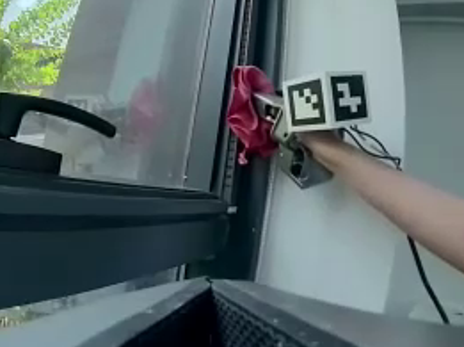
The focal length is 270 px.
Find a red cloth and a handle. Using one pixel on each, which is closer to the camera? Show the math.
Red cloth: at (242, 121), depth ≈ 42.6 cm
Handle: at (9, 105), depth ≈ 18.7 cm
Compare the depths: 18.7 < 42.6
Closer to the camera: handle
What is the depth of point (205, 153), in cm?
46.2
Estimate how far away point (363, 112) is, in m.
0.29
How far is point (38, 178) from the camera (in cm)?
19.8
